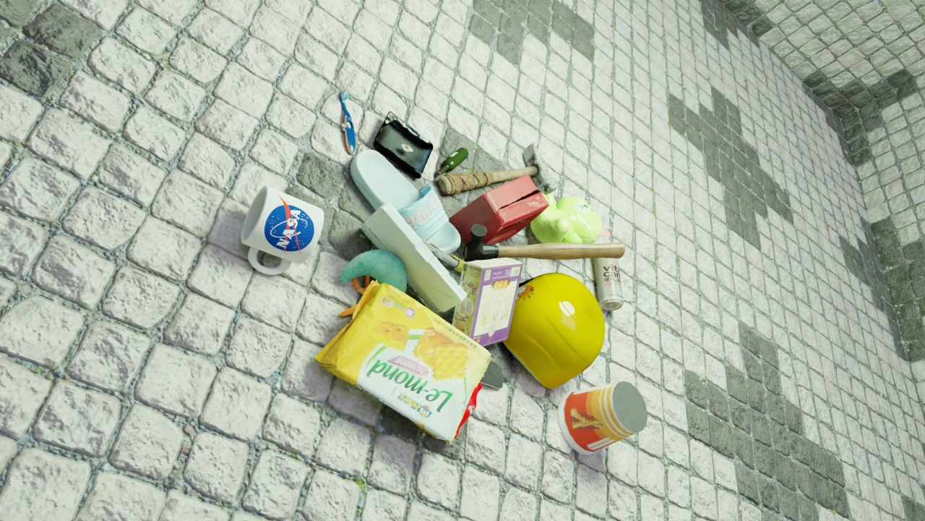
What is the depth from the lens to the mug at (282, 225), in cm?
98.5
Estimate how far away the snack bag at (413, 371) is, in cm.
101.5
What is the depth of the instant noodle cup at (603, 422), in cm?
122.8
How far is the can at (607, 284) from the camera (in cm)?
146.6
